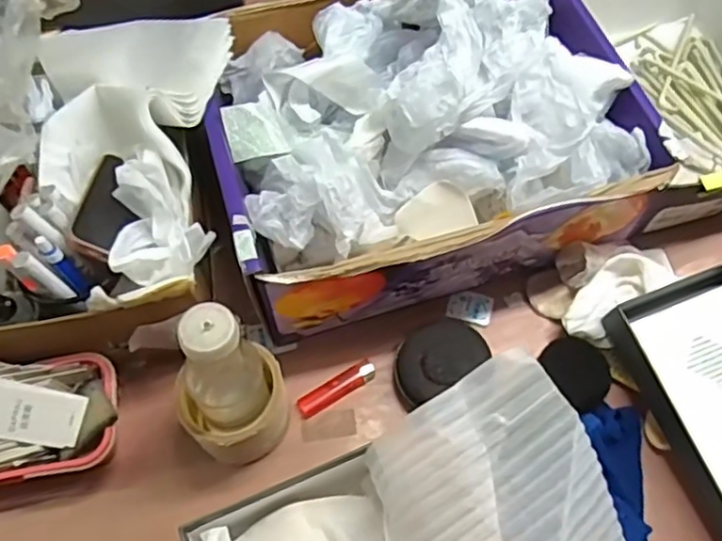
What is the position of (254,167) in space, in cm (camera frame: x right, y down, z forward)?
(-10.5, -10.4, 66.6)

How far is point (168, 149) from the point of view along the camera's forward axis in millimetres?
591

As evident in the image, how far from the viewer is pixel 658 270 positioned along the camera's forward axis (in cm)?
65.1

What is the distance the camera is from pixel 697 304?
2.098ft

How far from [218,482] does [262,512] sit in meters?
0.090

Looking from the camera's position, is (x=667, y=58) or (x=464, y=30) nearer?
(x=464, y=30)

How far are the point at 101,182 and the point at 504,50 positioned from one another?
1.285 feet

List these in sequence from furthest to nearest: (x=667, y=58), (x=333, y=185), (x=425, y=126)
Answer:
(x=667, y=58), (x=425, y=126), (x=333, y=185)

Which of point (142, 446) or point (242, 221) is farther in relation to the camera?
point (142, 446)

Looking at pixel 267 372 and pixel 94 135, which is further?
pixel 94 135

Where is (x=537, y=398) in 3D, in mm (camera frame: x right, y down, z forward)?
(136, 98, 497)

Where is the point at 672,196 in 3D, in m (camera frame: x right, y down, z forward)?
(0.306, -0.073, 0.628)

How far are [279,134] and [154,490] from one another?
341 mm

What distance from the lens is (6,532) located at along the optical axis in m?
0.584

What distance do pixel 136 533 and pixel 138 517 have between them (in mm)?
14

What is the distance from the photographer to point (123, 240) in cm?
55.8

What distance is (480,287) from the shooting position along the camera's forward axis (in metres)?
0.685

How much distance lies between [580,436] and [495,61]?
348mm

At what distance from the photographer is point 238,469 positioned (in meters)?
0.613

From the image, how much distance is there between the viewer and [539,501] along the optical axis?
474 mm

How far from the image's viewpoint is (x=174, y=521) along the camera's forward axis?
23.48 inches

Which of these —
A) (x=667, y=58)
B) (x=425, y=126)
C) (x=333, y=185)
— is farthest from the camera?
(x=667, y=58)

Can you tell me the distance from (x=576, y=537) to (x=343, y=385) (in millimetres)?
255
